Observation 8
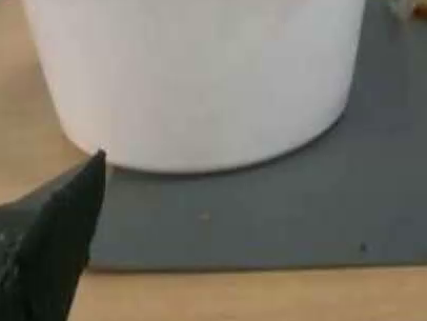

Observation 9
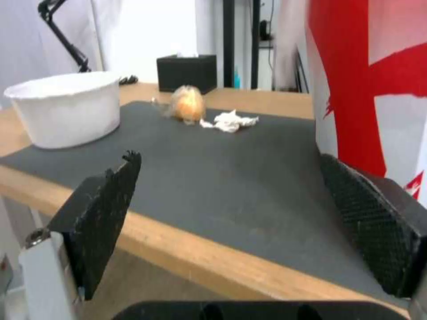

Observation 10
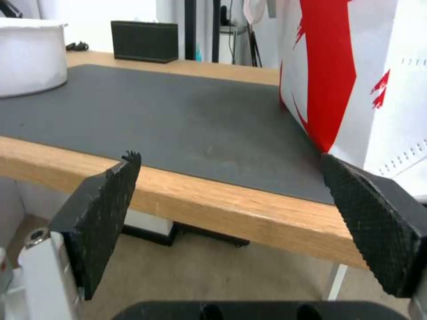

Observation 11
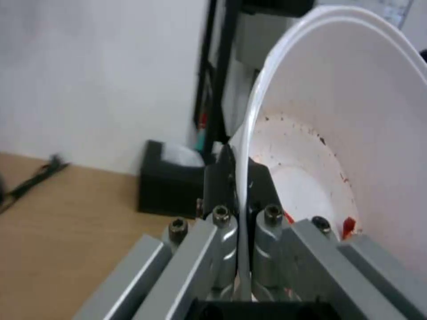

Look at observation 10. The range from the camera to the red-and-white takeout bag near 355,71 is 7.4 inches.
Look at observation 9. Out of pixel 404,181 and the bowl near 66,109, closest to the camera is pixel 404,181.
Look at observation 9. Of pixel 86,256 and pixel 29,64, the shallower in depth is pixel 86,256.
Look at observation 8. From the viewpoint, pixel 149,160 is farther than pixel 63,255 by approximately 6.5 inches.
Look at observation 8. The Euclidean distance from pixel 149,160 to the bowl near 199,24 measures 2.6 inches.
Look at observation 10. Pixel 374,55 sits 7.0 inches from the camera.
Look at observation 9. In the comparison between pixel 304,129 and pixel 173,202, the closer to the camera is pixel 173,202.
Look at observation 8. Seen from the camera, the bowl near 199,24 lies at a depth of 9.3 inches.
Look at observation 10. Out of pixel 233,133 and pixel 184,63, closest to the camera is pixel 233,133.
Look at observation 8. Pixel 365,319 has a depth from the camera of 7.8 inches.
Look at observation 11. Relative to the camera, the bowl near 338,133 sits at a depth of 8.5 inches.
